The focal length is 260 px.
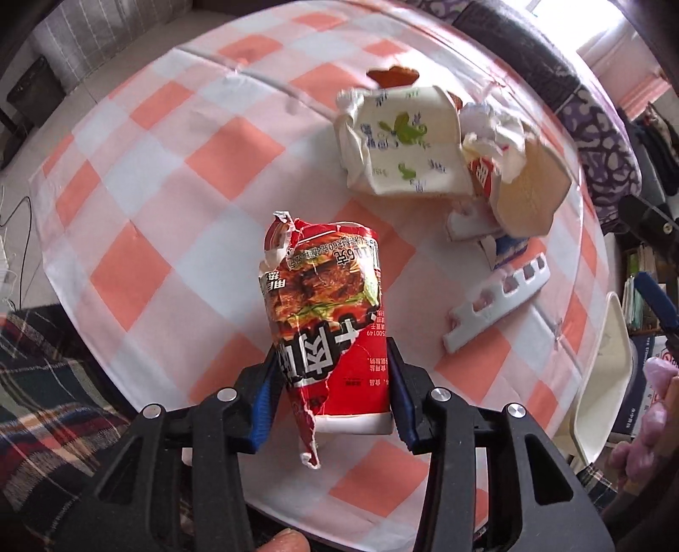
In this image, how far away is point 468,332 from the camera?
0.153m

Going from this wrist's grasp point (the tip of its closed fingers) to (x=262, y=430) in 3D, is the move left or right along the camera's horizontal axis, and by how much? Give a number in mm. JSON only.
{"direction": "left", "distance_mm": 23}

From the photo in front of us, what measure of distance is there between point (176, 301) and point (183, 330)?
1.8cm

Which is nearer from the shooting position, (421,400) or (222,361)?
(421,400)

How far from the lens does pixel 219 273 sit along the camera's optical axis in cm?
14.7

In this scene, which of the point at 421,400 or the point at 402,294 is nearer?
the point at 421,400

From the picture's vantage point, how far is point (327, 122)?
0.176m

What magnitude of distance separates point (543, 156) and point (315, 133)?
16.2cm

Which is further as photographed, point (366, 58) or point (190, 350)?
point (366, 58)

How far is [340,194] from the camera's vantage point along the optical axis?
167 mm

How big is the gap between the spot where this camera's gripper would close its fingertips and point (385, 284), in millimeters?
56

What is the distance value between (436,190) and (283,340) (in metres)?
0.125

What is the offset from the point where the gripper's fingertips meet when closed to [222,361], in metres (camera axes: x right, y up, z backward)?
(-0.066, -0.012, -0.009)

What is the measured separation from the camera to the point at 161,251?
0.142 meters

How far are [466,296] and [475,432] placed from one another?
125 millimetres

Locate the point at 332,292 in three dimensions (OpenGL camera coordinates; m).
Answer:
(-0.001, -0.004, -0.097)

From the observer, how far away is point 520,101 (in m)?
0.234

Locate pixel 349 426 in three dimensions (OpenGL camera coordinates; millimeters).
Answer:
(5, -55, -88)

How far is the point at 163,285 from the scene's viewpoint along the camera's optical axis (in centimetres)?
14.0

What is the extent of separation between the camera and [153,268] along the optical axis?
5.50 inches

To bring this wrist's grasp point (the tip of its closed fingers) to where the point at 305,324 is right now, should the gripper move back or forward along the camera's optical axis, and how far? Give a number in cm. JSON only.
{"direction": "back", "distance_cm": 3.5}

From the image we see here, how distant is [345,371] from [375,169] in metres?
0.121

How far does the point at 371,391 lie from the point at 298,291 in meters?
0.047

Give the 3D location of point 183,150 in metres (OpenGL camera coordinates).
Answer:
(-0.113, 0.098, -0.154)

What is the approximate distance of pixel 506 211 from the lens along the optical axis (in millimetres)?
130

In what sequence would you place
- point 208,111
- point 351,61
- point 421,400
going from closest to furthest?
point 421,400
point 208,111
point 351,61

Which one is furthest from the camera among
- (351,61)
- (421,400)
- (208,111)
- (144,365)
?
(351,61)
